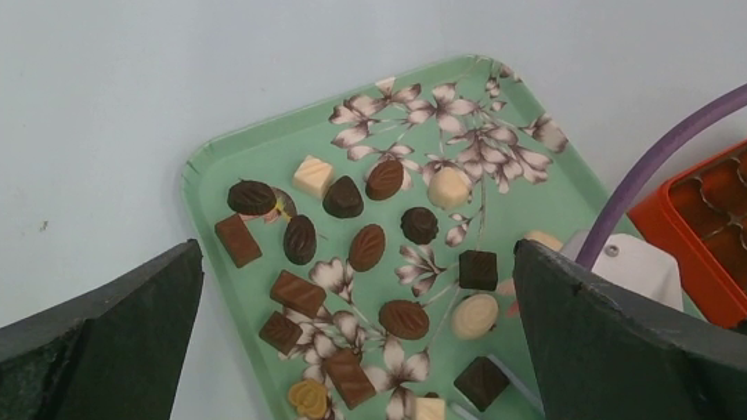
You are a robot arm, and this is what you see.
The chocolate at pixel x=230, y=230 is where the green floral tray at pixel x=464, y=112 has to end up. Which way does it move, left or right? -> left
Toward the chocolate at pixel x=230, y=230 in the image: is the green floral tray at pixel x=464, y=112 moved up or down? -> down
Moving forward 3 inches, would the gripper's fingertips go farther than the chocolate at pixel x=230, y=230? -> No.
